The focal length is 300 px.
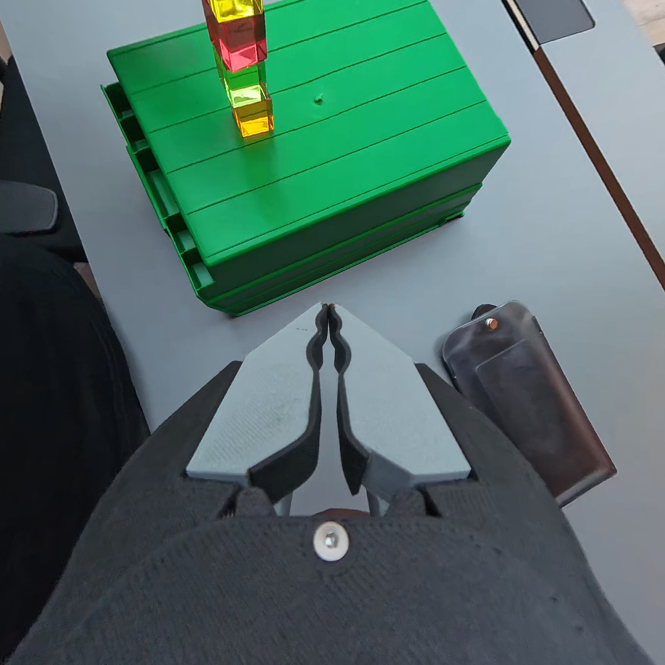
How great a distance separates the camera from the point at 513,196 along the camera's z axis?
358mm

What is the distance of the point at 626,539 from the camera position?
12.15 inches

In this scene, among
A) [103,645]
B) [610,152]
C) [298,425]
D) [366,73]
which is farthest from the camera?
[610,152]

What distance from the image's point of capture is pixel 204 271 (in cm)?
25.4

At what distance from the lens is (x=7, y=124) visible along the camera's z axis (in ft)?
2.158

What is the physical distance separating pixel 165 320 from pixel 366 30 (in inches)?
12.21

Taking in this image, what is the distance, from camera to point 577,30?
1.337ft

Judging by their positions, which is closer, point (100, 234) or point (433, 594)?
point (433, 594)

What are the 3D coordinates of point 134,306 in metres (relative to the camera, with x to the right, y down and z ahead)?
(-0.195, -0.025, 0.294)

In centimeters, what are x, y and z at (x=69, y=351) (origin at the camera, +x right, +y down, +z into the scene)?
(-20.9, 1.5, 23.5)

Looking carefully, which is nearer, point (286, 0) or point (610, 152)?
point (286, 0)

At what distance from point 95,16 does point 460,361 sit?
555 millimetres

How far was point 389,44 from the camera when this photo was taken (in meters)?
0.250

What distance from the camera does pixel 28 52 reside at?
0.323 meters

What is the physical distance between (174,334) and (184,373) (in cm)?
4.1

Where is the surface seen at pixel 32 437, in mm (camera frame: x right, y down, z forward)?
(-192, 67, 190)

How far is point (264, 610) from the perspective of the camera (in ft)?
0.138

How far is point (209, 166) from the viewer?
21.8 centimetres

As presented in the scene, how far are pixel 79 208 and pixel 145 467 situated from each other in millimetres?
357

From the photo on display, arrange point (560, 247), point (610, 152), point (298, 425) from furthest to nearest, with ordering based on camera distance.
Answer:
1. point (610, 152)
2. point (560, 247)
3. point (298, 425)

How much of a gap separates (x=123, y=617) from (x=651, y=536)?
0.481m

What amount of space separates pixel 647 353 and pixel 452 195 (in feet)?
0.960

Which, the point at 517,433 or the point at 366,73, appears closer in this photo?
the point at 366,73
